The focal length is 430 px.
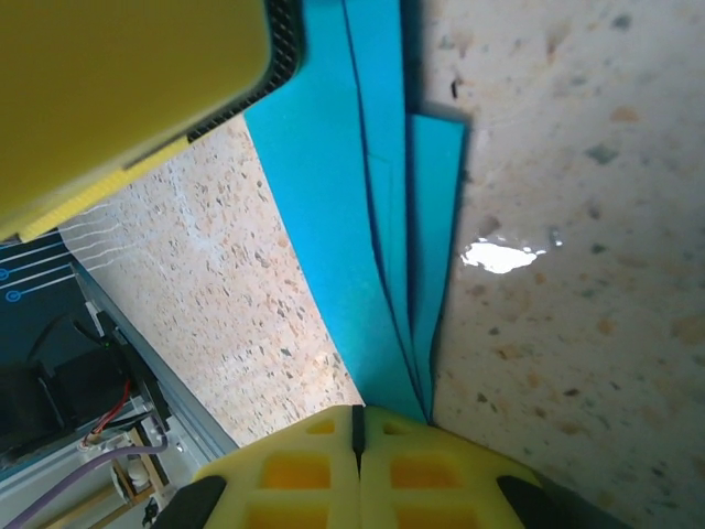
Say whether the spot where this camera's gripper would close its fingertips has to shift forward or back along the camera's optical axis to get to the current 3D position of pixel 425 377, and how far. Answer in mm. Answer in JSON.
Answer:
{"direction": "back", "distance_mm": 20}

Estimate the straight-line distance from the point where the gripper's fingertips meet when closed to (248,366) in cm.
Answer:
7.5

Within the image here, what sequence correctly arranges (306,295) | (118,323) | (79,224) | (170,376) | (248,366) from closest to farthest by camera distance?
(306,295)
(248,366)
(170,376)
(79,224)
(118,323)

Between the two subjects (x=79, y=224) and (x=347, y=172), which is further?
(x=79, y=224)

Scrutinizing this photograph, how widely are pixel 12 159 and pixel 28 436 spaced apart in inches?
17.87

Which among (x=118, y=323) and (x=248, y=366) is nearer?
(x=248, y=366)

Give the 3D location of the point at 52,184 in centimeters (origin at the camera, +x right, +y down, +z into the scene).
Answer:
(-2.3, -0.6, 3.2)

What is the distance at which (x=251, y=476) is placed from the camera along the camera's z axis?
0.064 metres

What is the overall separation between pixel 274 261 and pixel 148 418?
430 mm

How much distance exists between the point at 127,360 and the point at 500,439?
0.446 m

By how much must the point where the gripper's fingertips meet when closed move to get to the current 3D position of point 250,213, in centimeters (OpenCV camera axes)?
(-2.7, -4.8, 1.3)

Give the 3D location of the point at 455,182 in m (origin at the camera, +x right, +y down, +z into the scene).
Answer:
(0.013, -0.011, 0.054)

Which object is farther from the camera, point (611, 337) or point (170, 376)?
point (170, 376)

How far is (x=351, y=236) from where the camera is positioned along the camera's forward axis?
0.073m

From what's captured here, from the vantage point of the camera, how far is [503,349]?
6.1 cm

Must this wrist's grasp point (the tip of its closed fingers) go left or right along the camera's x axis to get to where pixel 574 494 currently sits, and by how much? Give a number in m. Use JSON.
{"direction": "right", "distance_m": 0.030}

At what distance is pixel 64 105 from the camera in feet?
0.101

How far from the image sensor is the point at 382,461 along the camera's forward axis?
6.6 centimetres

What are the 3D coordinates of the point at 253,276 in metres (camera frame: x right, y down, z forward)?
(-0.028, 0.002, 0.120)

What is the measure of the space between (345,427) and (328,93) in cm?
5.7

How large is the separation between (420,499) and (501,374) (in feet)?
0.068

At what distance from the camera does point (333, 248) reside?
0.259 feet

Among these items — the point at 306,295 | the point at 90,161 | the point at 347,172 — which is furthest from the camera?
the point at 306,295

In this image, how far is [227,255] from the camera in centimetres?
13.0

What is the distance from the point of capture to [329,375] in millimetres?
107

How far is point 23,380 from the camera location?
396 mm

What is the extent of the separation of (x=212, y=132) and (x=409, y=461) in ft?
0.280
